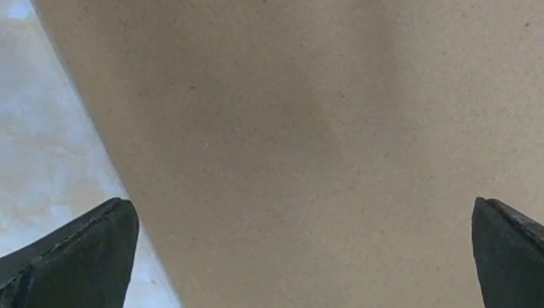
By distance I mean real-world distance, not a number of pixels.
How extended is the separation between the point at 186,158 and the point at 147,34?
44mm

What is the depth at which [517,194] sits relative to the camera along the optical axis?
8.33 inches

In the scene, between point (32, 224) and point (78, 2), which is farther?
point (32, 224)

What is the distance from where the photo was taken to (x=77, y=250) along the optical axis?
11.3 centimetres

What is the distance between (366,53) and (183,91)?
6.1 cm

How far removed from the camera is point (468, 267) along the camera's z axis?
0.224 metres

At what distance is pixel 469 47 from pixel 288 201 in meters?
0.082

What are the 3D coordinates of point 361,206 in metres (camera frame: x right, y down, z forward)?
(0.033, 0.019, 0.213)

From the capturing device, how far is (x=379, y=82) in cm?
19.4

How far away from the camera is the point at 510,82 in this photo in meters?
0.195

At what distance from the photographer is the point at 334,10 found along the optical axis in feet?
0.606

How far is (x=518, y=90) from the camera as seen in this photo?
0.196 m

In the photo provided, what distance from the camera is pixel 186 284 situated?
0.226 metres

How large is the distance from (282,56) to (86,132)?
0.235ft

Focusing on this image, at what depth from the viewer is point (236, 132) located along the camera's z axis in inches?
7.94

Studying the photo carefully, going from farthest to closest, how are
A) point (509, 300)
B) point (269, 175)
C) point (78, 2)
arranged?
point (269, 175), point (78, 2), point (509, 300)

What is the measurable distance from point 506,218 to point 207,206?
4.53 inches

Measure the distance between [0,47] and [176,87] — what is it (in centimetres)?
5.7

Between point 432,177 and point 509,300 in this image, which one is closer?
point 509,300

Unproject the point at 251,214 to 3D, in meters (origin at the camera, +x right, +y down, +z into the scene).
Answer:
(-0.007, 0.022, 0.214)

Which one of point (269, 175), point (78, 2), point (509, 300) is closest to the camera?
point (509, 300)

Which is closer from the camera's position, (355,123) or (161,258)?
(355,123)

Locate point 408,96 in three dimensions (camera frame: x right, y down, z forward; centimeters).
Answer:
(4.6, -2.0, 19.6)
